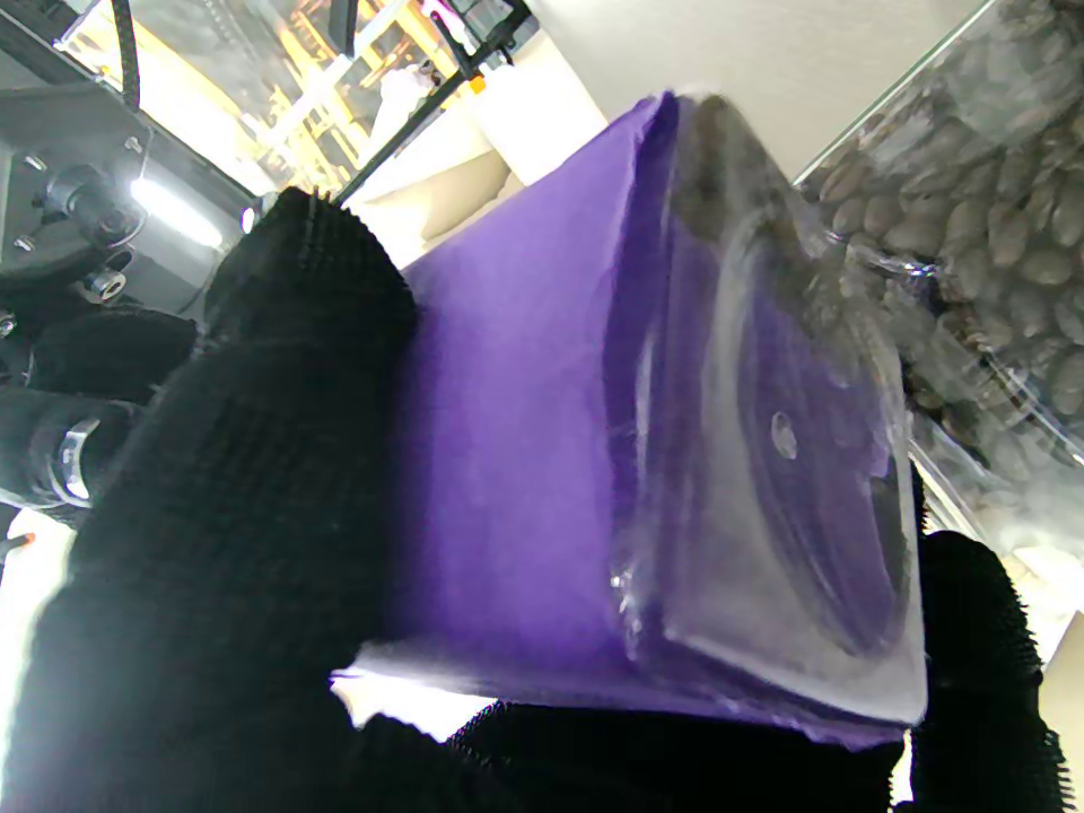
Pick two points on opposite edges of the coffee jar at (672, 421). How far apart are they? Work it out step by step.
Actual size ≈ 6.4 cm
Edge pixels: (636, 710), (714, 96)
Apparent size = √((714 − 636)² + (710 − 96)²) = 619 px
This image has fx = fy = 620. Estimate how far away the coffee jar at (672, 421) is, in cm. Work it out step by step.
Distance from the camera = focal length × actual size / apparent size = 620 × 6.4 / 619 = 6.4 cm
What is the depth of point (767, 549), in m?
0.063
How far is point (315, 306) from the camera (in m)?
0.065
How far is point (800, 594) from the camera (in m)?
0.066
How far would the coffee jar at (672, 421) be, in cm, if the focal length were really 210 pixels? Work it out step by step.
Distance from the camera = focal length × actual size / apparent size = 210 × 6.4 / 619 = 2.2 cm
